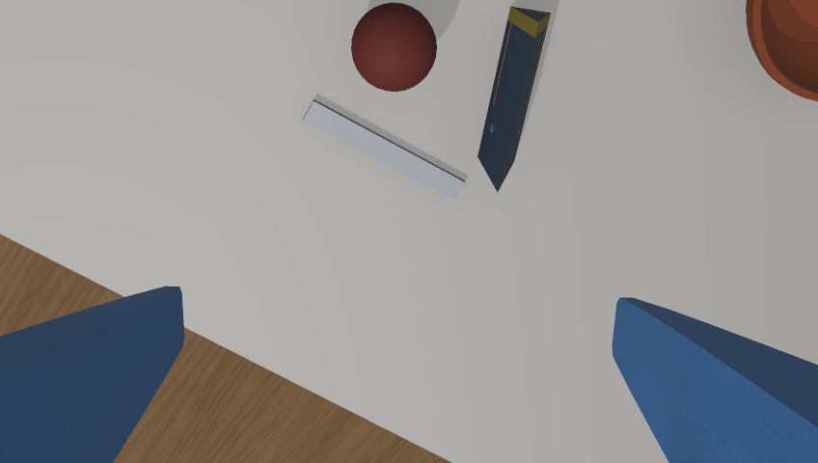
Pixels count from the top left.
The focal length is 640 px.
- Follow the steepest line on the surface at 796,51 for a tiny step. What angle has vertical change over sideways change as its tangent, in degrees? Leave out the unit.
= 39
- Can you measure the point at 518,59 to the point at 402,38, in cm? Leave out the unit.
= 5.9
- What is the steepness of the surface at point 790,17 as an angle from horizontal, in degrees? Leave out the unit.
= 0
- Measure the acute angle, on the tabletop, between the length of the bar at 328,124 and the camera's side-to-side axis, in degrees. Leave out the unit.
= 31
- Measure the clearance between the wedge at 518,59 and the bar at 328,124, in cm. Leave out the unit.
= 1.6
